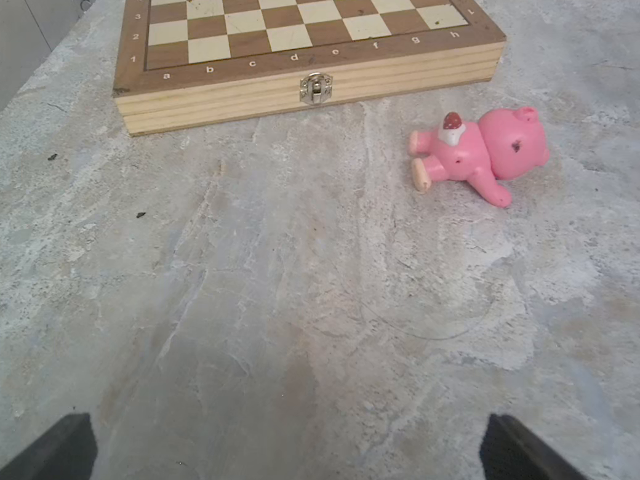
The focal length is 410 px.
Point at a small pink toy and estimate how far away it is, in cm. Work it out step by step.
Location: (493, 150)
Opposite edges: (412, 164), (549, 154)
Size in pixels = sqrt((549 - 412)**2 + (164 - 154)**2) = 137 px
Actual size ~ 6.8 cm
Distance from the camera = focal length * actual size / size in pixels = 410 * 6.8 / 137 = 20.4 cm
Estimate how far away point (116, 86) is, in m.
0.241
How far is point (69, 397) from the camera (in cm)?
16.7
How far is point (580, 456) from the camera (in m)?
0.146
